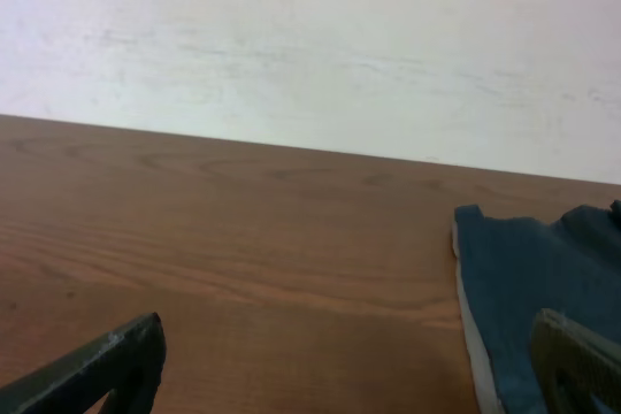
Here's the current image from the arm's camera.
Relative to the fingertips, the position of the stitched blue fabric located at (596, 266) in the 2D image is higher.
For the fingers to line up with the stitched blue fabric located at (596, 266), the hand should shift 25 cm right.
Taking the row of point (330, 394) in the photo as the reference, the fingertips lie above it.
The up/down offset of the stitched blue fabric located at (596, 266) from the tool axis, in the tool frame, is 13 cm down.
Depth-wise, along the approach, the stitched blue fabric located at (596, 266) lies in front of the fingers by 24 cm.
